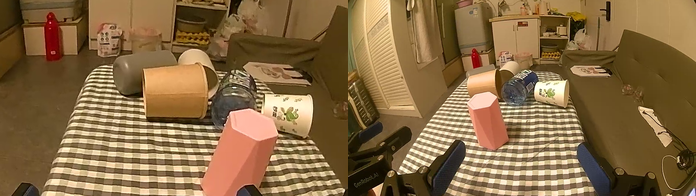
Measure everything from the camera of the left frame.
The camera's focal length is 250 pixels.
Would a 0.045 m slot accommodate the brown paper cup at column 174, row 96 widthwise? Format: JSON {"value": false}
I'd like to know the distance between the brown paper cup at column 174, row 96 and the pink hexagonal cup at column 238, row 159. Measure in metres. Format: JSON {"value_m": 0.153}
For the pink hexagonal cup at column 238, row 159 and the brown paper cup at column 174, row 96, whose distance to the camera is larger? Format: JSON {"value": "brown paper cup"}
